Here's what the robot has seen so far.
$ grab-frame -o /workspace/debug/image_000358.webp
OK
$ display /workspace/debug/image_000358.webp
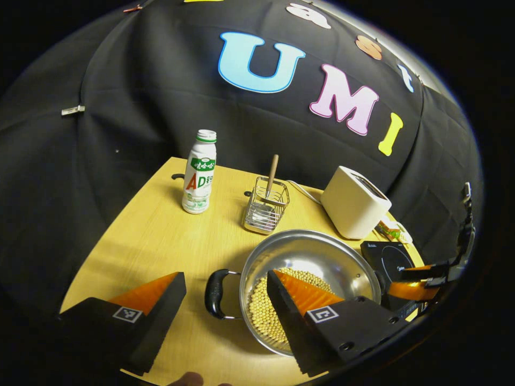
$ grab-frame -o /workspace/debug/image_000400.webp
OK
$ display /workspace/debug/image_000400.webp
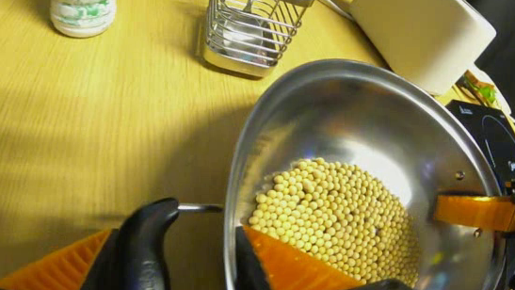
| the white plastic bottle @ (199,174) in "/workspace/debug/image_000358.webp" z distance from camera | 30.7cm |
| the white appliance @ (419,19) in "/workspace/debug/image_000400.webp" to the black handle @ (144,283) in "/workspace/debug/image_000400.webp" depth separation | 26.8cm |
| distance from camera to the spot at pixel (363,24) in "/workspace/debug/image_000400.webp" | 46.0cm |
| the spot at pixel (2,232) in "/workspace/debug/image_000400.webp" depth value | 11.6cm |
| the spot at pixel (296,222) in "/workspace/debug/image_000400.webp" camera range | 19.9cm |
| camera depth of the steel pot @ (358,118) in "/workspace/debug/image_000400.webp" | 24.5cm |
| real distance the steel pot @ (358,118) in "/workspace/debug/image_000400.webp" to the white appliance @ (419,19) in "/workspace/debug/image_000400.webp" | 25.6cm |
